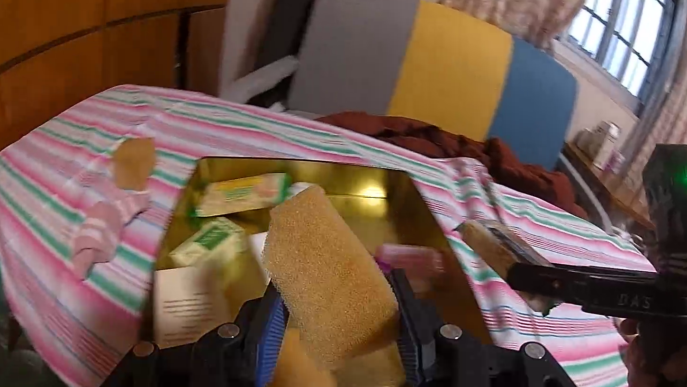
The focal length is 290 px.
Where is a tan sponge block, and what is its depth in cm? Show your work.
Pixel: (331, 270)
Endpoints: (285, 302), (368, 252)
Size in pixels = sqrt((368 - 285)**2 + (302 - 252)**2) = 97 px
True size ~ 3.3 cm
Distance = focal length * true size / size in pixels = 290 * 3.3 / 97 = 9.9 cm
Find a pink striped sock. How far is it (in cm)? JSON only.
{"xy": [103, 227], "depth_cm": 21.8}
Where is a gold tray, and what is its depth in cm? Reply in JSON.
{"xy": [459, 293], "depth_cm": 25.2}
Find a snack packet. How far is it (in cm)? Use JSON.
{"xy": [501, 246], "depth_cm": 18.9}
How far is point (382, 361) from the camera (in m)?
0.22
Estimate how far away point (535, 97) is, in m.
0.87
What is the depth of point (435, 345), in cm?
6.8
